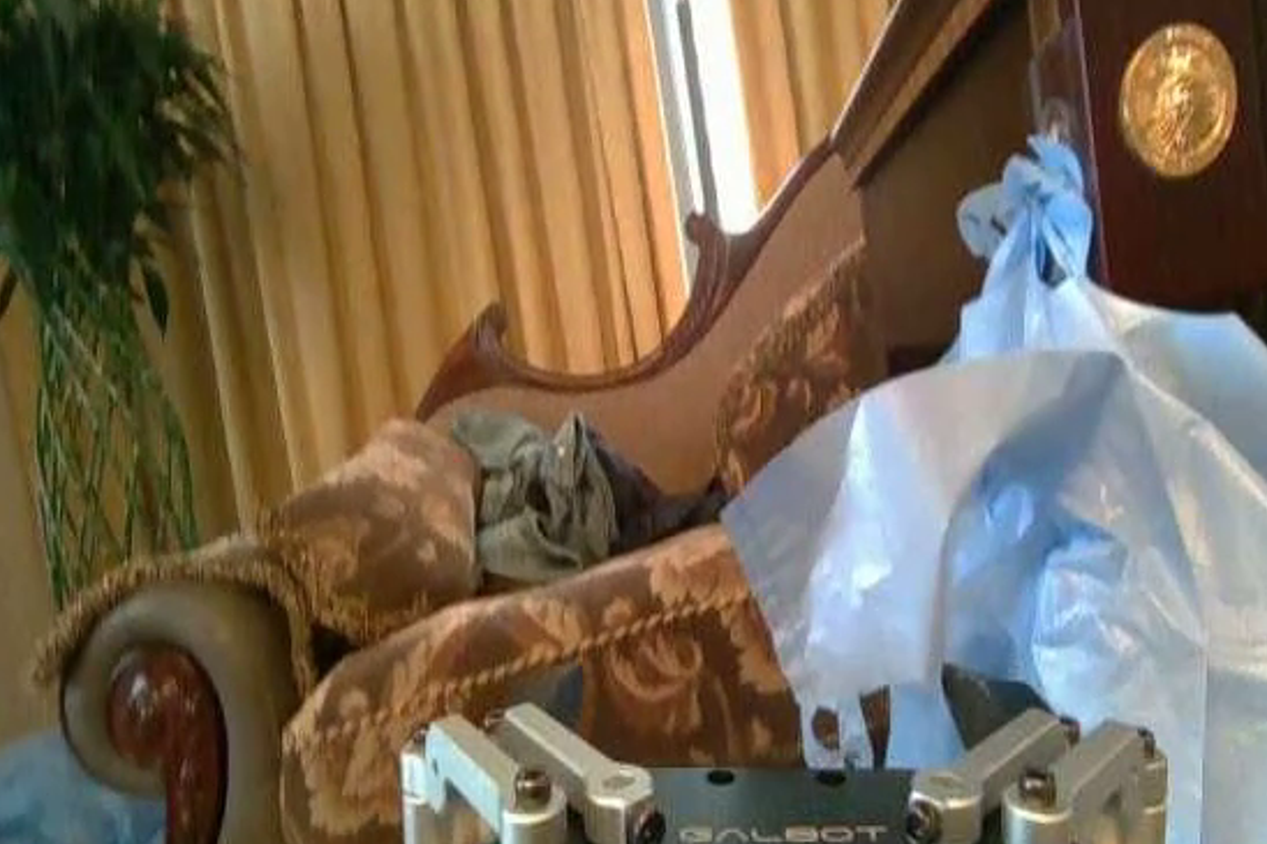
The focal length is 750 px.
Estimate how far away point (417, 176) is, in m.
2.500
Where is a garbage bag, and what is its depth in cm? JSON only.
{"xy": [1173, 567], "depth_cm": 24.9}
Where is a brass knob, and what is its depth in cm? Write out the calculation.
Pixel: (1177, 98)
Opposite edges: (1120, 100), (1238, 100)
Size in the image = 1238 - 1120 = 118 px
True size ≈ 4.4 cm
Distance from the camera = focal length · true size / size in the image = 750 · 4.4 / 118 = 28.0 cm
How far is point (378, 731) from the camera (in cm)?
100.7
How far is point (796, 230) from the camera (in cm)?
195.7
